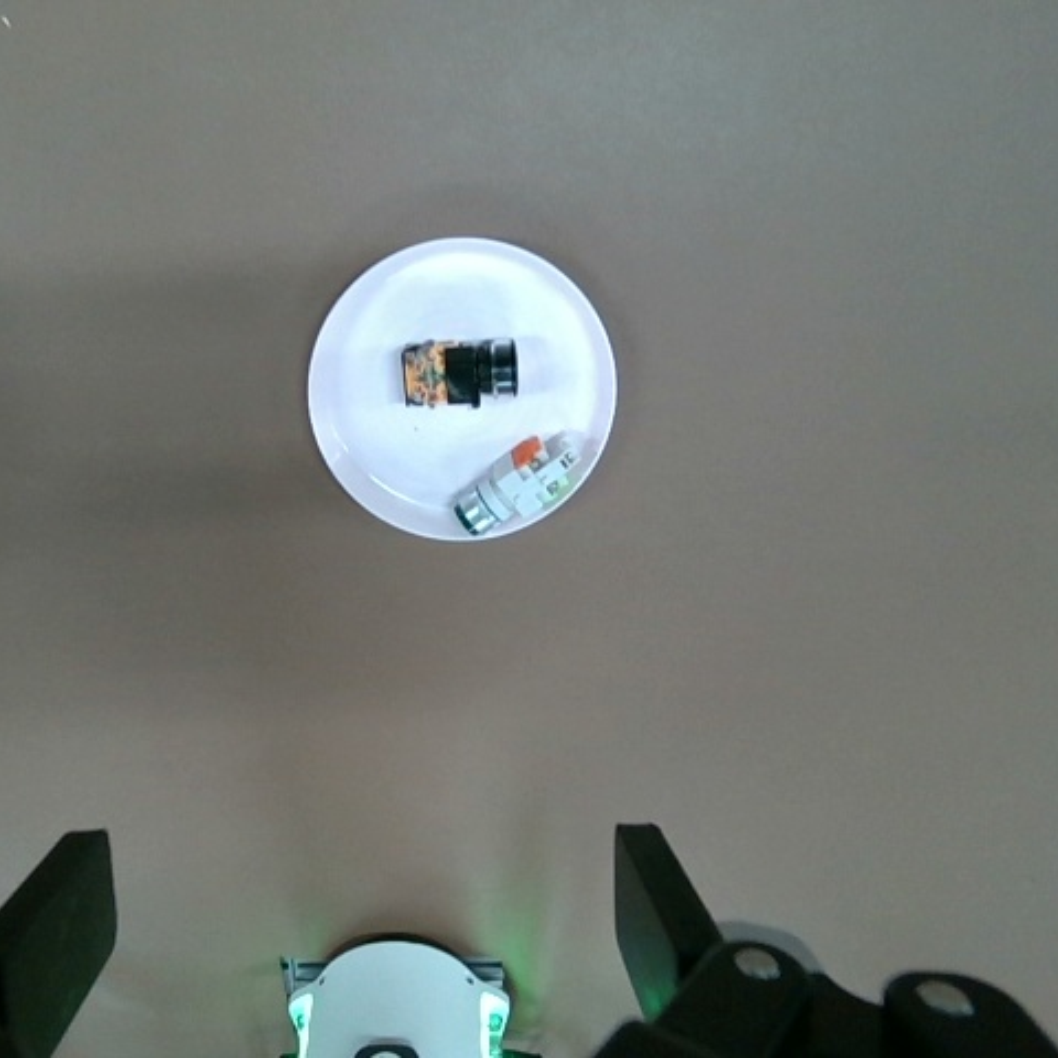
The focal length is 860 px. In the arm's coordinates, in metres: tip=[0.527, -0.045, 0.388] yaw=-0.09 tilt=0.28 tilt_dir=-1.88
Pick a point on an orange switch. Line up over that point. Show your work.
Orange switch: at (457, 371)
Going straight down, the gripper lands at: (431, 399)
Error right in the picture ≈ 0.014 m
Error up in the picture ≈ 0.017 m
Picture right, in the arm's axes = (cos(yaw), sin(yaw)) = (cos(-0.09), sin(-0.09)) = (0.996, -0.090)
Picture up, in the arm's axes = (-sin(yaw), cos(yaw)) = (0.090, 0.996)
Move = error right * picture right + error up * picture up = 0.014 * (0.996, -0.090) + 0.017 * (0.090, 0.996) = (0.015, 0.016) m
Goal = tip + move = (0.527, -0.045) + (0.015, 0.016) = (0.542, -0.029) m
Length of the move = sqrt(0.015^2 + 0.016^2) = 0.022 m
Lined up before moving (within 0.02 m)? 0.022 >= 0.02, so no
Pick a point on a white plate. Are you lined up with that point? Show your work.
White plate: at (366, 452)
Going straight down, the gripper lands at: (431, 399)
Error right in the picture ≈ -0.042 m
Error up in the picture ≈ -0.039 m
Picture right, in the arm's axes = (cos(yaw), sin(yaw)) = (cos(-0.09), sin(-0.09)) = (0.996, -0.090)
Picture up, in the arm's axes = (-sin(yaw), cos(yaw)) = (0.090, 0.996)
Move = error right * picture right + error up * picture up = -0.042 * (0.996, -0.090) + (-0.039) * (0.090, 0.996) = (-0.045, -0.035) m
Goal = tip + move = (0.527, -0.045) + (-0.045, -0.035) = (0.482, -0.080) m
Length of the move = sqrt((-0.045)^2 + (-0.035)^2) = 0.057 m
Lined up (within 0.02 m)? 0.057 >= 0.02, so no
